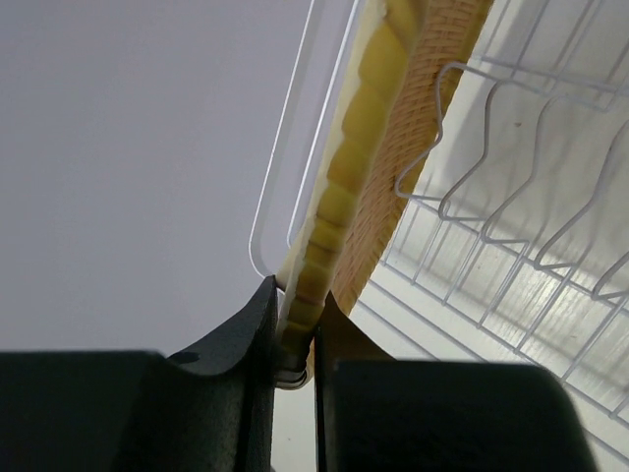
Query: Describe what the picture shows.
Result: A dark two-fingered gripper holds a tan woven item with a scalloped yellow edge beside a white wire rack with bent wire dividers.
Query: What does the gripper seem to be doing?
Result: Moving a woven, yellow-edged item at a rack
Query: Does the wavy dividers located at 491,167 lie beyond 570 millimetres of the camera? Return a boolean.
Result: false
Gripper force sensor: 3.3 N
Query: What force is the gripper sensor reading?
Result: The gripper force sensor reads 3.3 N.
Query: Next, the distance between point 75,442 and the wavy dividers located at 491,167. Use a full sentence.
Result: Measured in 3D, the distance from point 75,442 to the wavy dividers located at 491,167 is 289 millimetres.
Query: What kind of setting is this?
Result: A white wire rack by a pale surface
